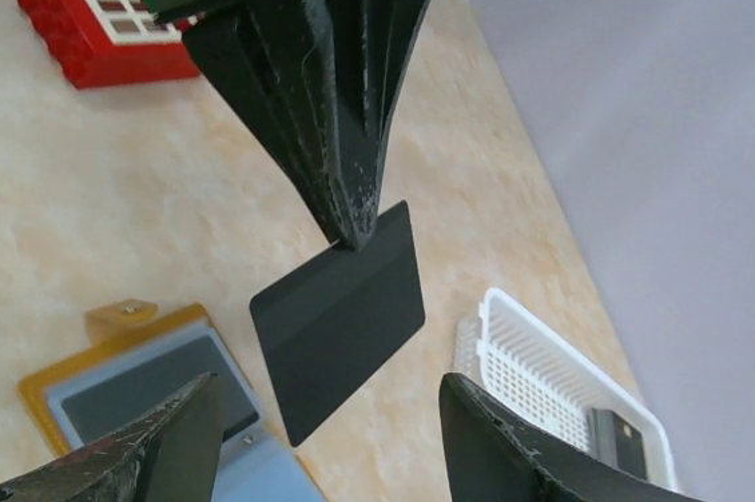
distance from camera to the red block at 107,46 - 0.32 metres
measured fingertip distance to the white slotted tray at 513,355 - 0.39 metres
